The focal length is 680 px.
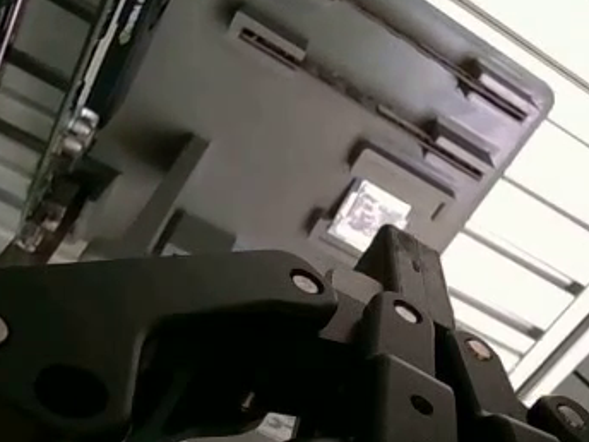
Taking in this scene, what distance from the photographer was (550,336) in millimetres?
413

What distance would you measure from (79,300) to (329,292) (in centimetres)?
4.3

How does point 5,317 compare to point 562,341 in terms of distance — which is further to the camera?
point 562,341

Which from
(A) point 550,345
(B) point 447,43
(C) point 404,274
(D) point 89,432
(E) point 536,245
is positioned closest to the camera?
(D) point 89,432

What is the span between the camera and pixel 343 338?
4.32 inches

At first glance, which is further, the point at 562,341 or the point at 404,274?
the point at 562,341

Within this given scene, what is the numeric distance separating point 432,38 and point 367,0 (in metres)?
0.04

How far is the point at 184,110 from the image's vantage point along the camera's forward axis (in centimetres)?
36.2

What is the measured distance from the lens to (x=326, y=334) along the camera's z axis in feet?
0.36

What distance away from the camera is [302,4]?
33.1 centimetres

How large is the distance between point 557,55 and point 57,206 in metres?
0.26

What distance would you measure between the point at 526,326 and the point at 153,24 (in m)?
0.28

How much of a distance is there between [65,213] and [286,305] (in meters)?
0.27

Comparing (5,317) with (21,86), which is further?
(21,86)

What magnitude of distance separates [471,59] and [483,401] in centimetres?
26.2

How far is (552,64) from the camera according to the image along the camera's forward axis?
1.111 feet

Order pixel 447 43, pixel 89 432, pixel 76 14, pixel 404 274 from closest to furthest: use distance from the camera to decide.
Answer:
1. pixel 89 432
2. pixel 404 274
3. pixel 447 43
4. pixel 76 14

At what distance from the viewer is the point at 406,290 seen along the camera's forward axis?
0.425 feet

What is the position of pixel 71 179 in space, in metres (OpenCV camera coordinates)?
(-0.112, -0.020, 0.364)

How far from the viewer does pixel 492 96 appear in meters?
0.33

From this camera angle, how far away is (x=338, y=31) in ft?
1.10

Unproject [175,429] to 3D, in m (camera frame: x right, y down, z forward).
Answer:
(-0.017, 0.031, 0.100)

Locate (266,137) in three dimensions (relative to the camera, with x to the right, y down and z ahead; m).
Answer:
(-0.014, -0.043, 0.364)
